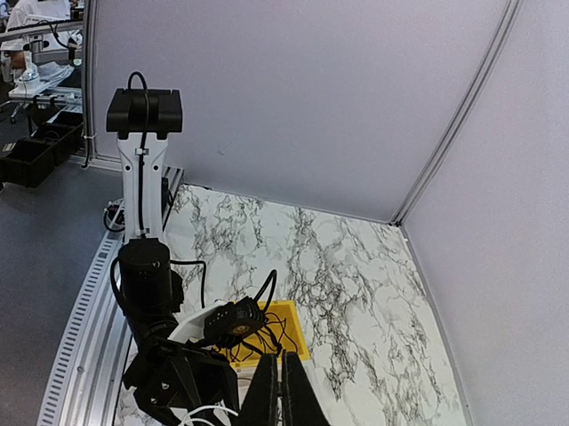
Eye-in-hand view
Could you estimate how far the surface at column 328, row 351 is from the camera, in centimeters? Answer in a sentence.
The surface at column 328, row 351 has a depth from the camera of 56.7 cm.
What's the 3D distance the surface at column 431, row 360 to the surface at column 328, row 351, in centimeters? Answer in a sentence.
The vector from the surface at column 431, row 360 to the surface at column 328, row 351 has a length of 26.9 cm.
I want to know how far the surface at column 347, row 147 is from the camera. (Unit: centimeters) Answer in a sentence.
Relative to the camera, the surface at column 347, row 147 sits at a depth of 85.3 cm.
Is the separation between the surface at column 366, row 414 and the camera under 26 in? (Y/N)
Y.
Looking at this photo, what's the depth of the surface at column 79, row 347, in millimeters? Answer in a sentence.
The surface at column 79, row 347 lies at roughly 424 mm from the camera.
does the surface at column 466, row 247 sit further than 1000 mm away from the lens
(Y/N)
N.
